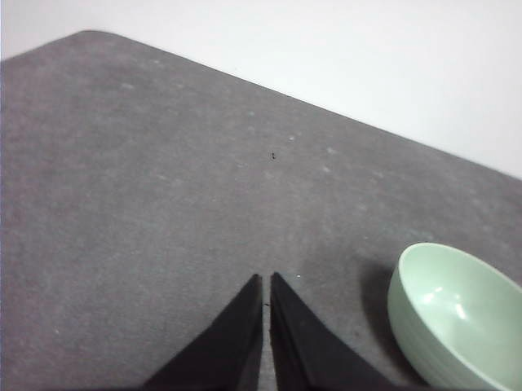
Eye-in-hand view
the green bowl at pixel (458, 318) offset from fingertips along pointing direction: 157 millimetres
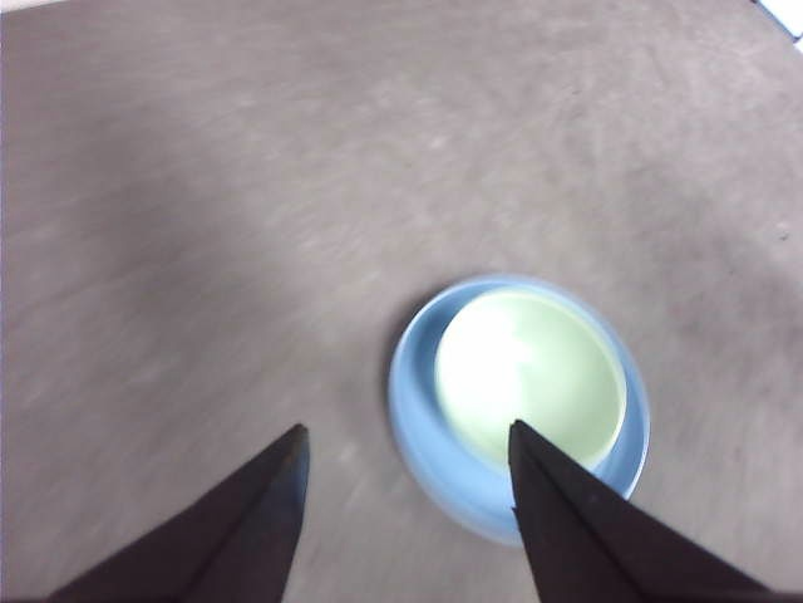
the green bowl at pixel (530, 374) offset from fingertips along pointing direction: 301 millimetres
